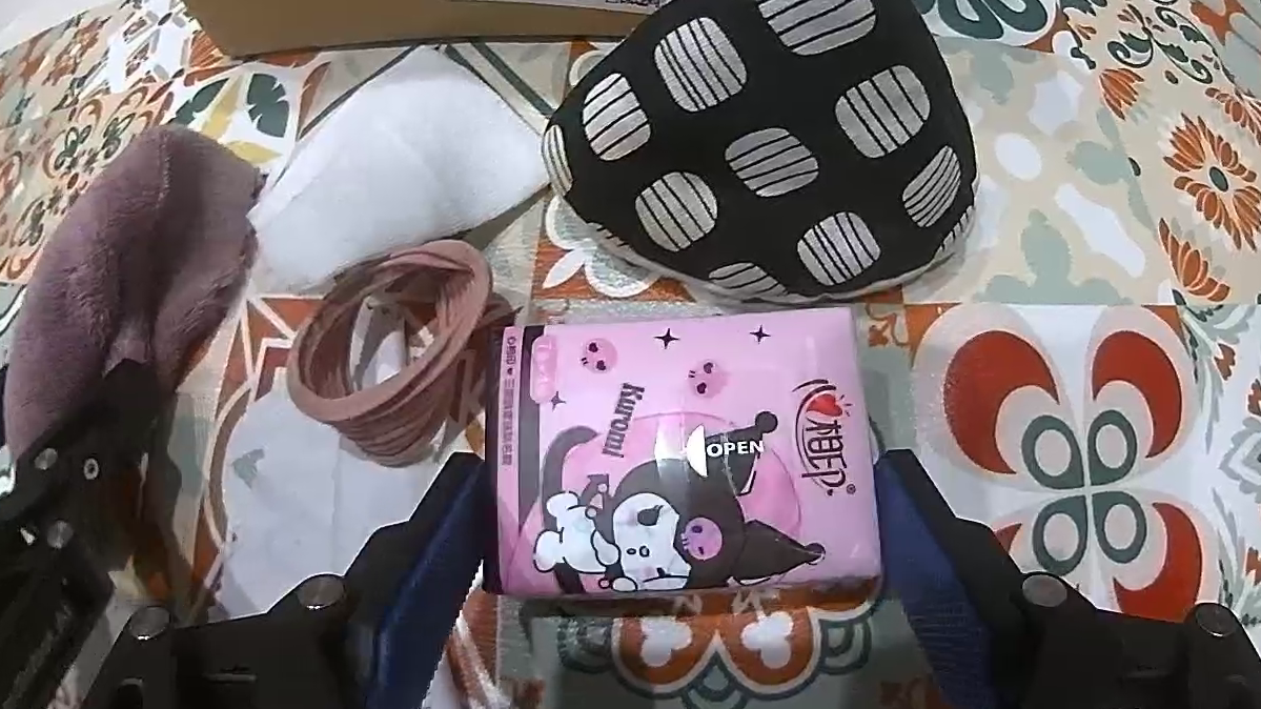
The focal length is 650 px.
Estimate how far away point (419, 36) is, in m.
0.191
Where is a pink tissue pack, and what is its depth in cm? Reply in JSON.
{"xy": [672, 452], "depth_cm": 11.2}
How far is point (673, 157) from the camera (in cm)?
12.8
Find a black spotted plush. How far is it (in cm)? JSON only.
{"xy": [772, 139], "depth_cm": 11.8}
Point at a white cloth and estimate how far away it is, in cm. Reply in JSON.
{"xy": [421, 158], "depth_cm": 15.7}
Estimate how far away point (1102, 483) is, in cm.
12.9
